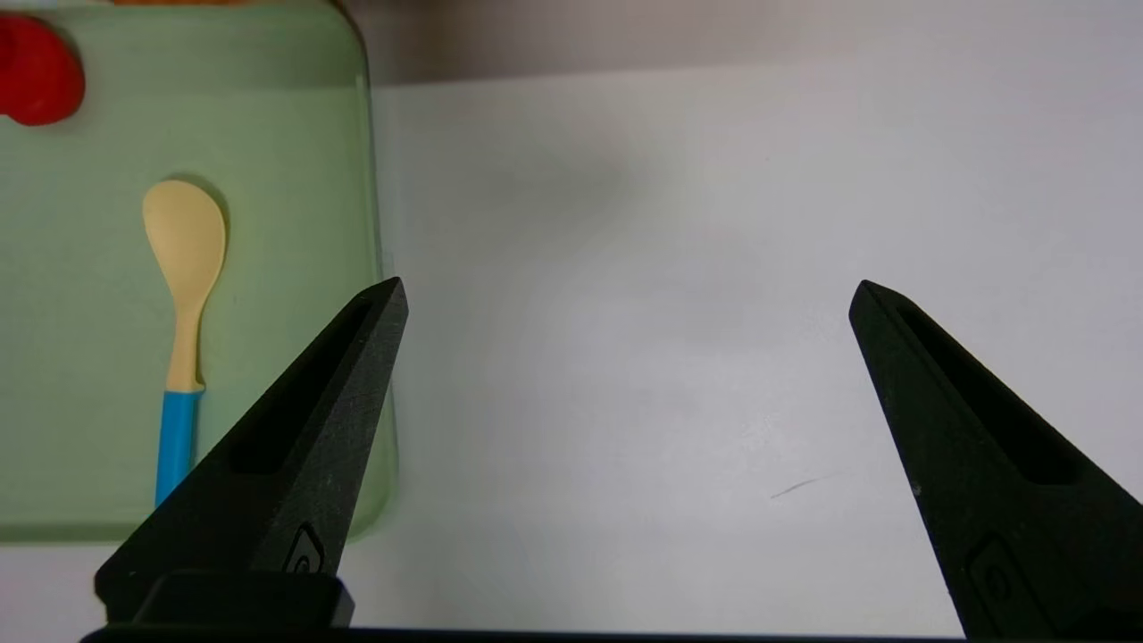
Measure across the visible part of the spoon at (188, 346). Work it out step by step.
True size ~ 13.1 cm
Endpoints: (182, 181), (193, 443)
Size in the image = sqrt((193 - 182)**2 + (443 - 181)**2) = 262 px
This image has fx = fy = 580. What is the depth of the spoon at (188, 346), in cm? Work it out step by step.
Depth = focal length * true size / size in the image = 580 * 13.1 / 262 = 29.0 cm
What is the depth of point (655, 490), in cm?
29.3
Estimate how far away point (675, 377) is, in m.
0.29
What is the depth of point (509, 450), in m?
0.29
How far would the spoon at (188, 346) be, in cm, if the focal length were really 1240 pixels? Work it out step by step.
Depth = focal length * true size / size in the image = 1240 * 13.1 / 262 = 62.0 cm
